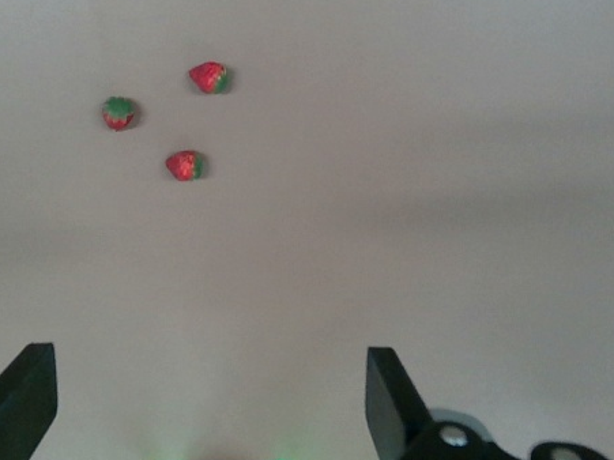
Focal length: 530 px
**how far ahead of the gripper tips is the strawberry seen at (210, 75) along its axis
Answer in centimeters. Roughly is fine. Digits only.**
37

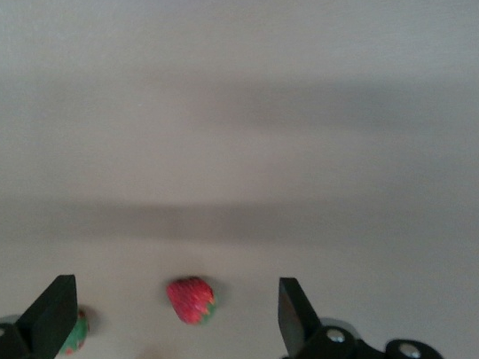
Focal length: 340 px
**how far ahead of the gripper tips is the red strawberry seen at (190, 295) along its axis
Answer in centimeters. Roughly is fine. Digits only.**
8

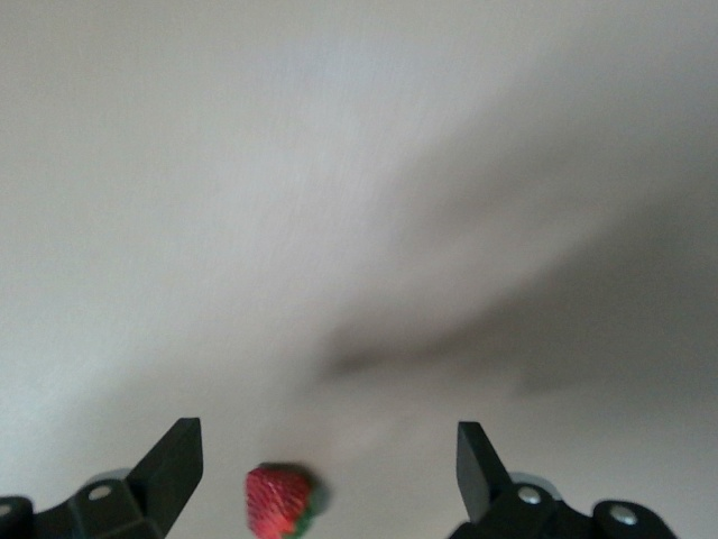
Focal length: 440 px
**how far ahead of the gripper tips is the red strawberry along its axis
Answer in centimeters. Roughly is fine. Digits only.**
5

